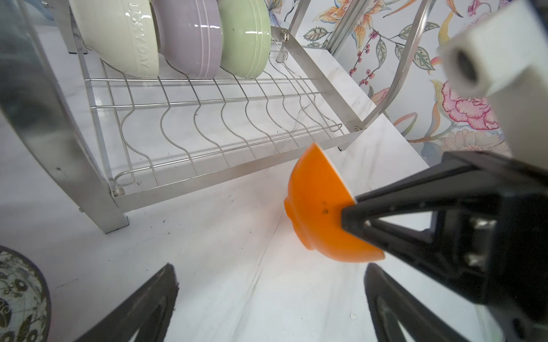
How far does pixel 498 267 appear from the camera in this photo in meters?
0.095

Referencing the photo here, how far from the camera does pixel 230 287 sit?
0.205m

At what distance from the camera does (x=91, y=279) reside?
169 millimetres

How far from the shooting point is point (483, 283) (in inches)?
3.92

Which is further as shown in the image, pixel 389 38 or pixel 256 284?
pixel 389 38

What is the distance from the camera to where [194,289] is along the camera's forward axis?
19.2cm

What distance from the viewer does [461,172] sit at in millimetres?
112

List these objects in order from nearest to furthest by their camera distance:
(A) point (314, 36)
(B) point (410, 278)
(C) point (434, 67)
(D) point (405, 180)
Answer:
(D) point (405, 180)
(B) point (410, 278)
(C) point (434, 67)
(A) point (314, 36)

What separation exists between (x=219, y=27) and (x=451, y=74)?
0.770 feet

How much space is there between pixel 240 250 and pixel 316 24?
2.216 feet

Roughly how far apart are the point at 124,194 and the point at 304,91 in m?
0.403

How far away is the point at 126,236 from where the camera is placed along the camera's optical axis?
0.193 m

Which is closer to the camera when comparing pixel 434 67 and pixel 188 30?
pixel 188 30

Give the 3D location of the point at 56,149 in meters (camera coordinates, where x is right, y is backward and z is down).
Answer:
(-0.112, -0.100, -0.008)

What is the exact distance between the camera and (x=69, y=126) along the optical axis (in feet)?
0.318

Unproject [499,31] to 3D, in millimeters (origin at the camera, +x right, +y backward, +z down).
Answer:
(99, -83, -55)

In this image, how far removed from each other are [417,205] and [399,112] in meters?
0.612
